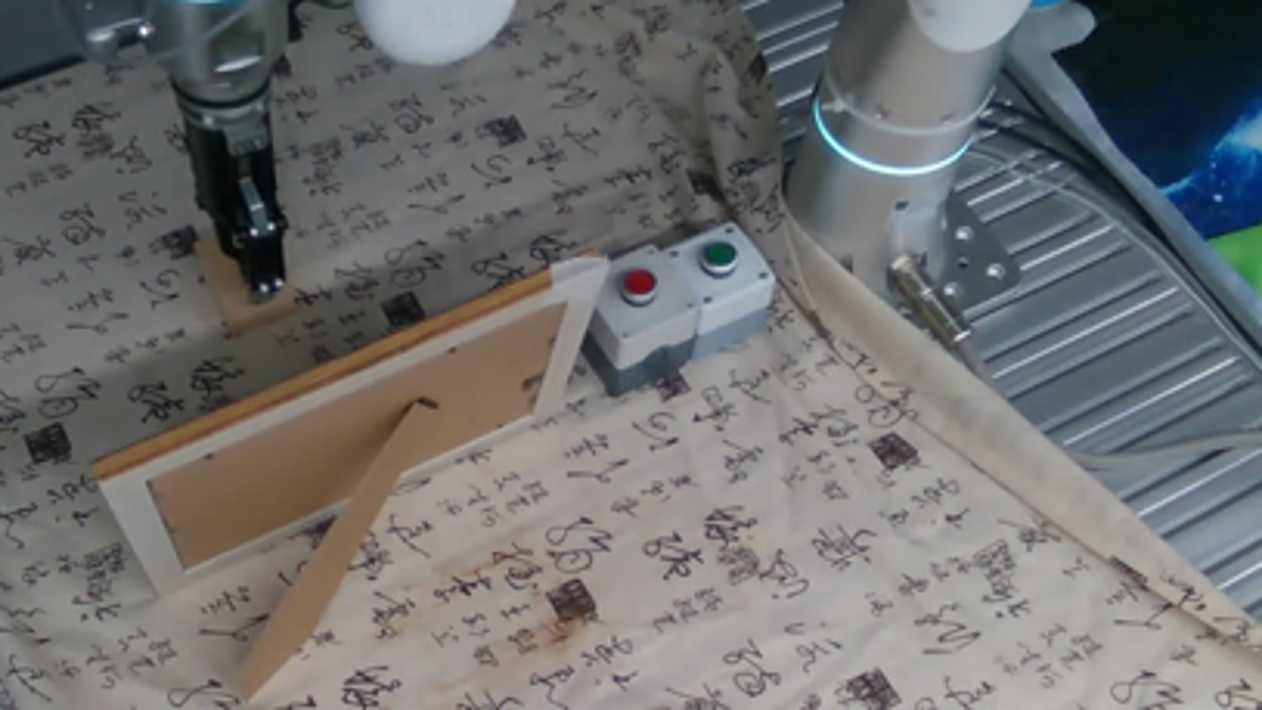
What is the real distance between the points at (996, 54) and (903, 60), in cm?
6.7
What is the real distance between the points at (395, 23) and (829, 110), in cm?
40.5
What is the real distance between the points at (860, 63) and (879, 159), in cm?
8.2
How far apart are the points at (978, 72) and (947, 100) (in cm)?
2.8
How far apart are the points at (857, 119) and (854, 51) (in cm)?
5.4
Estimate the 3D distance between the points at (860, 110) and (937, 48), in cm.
8.6
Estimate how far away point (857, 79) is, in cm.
103.0
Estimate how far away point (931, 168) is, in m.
1.08
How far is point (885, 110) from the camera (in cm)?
103.3
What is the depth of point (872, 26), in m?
0.99
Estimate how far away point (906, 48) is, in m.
0.98
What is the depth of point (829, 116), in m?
1.08
